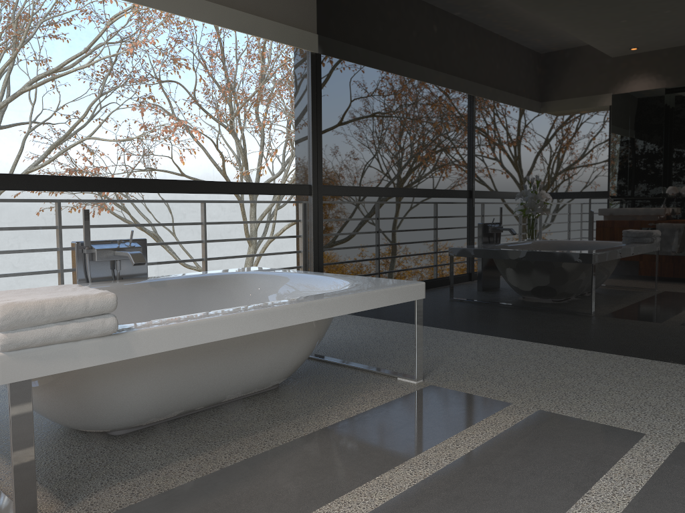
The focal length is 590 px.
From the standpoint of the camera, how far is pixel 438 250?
14.1 feet

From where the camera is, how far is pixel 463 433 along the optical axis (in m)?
2.30

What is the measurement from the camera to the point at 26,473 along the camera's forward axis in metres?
1.59

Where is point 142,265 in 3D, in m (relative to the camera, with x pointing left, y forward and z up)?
(1.03, 3.04, -0.08)

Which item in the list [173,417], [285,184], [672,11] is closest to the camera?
[173,417]

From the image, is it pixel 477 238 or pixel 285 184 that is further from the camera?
pixel 285 184

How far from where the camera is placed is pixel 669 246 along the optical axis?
3.27 metres

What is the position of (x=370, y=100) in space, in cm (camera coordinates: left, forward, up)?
(-22, 463, 117)

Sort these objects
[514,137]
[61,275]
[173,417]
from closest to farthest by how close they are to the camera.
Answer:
[173,417], [514,137], [61,275]

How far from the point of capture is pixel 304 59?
9760mm

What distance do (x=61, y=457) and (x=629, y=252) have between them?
304 centimetres

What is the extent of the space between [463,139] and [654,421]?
2.28 metres

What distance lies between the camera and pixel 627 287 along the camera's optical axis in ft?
11.3

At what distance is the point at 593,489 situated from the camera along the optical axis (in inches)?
71.9

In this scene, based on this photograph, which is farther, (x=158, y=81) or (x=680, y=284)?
(x=158, y=81)

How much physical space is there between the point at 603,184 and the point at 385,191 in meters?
1.62

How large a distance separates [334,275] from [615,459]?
5.54 ft

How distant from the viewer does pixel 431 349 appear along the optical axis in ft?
12.0

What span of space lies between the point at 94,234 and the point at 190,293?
218 centimetres

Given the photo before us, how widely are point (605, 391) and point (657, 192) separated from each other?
1226 mm

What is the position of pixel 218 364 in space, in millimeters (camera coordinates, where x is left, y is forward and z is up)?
(495, 2365, -454)

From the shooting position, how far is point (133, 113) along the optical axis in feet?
17.8

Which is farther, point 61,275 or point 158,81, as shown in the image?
point 158,81
